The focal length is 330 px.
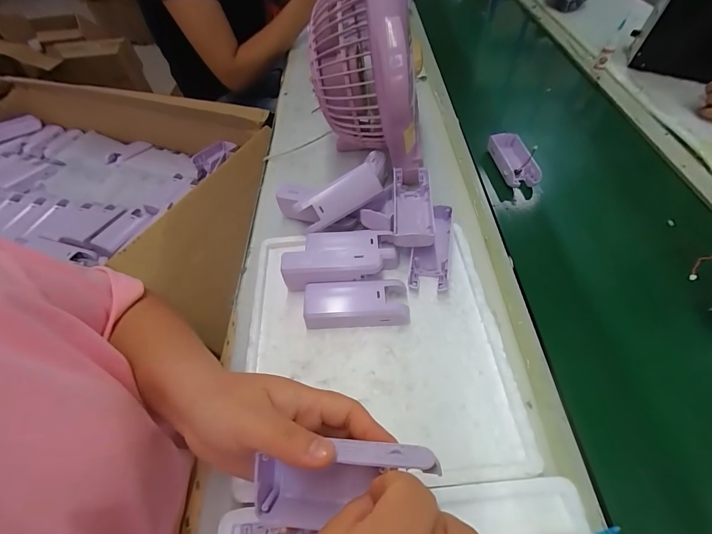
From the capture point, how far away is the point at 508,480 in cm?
26.3

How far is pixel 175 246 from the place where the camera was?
17.81 inches

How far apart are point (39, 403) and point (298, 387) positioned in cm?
14.7

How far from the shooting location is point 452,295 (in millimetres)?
373

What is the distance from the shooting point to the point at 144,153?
0.74m

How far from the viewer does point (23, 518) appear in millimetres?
159

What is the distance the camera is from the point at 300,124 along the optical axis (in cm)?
59.8

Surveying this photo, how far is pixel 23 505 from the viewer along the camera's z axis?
0.16 meters

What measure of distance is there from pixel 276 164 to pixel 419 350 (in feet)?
1.23

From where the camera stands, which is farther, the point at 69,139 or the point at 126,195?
the point at 69,139

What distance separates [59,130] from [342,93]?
2.551 ft

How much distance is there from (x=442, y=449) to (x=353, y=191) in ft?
0.93

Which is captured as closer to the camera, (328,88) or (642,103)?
(328,88)

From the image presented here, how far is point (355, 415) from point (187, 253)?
357mm

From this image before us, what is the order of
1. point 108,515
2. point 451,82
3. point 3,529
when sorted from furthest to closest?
point 451,82 → point 108,515 → point 3,529

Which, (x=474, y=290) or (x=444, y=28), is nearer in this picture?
(x=474, y=290)

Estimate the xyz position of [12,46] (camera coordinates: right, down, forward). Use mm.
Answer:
(-1657, -1065, 1603)

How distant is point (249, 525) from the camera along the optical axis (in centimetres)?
25.5

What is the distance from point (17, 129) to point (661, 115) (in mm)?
1317

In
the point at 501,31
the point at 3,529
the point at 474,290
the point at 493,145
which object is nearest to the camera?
the point at 3,529

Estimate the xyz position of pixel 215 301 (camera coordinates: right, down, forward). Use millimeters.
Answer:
(-206, 50, 487)

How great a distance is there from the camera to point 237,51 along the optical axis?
740 mm

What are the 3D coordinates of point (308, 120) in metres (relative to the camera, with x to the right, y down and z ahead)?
(-0.089, -0.271, 0.615)
